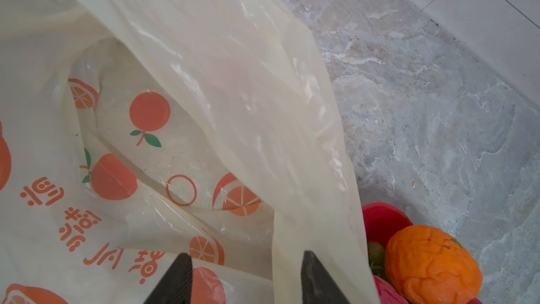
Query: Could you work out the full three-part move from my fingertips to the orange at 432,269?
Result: 167 mm right, then 118 mm down, then 78 mm forward
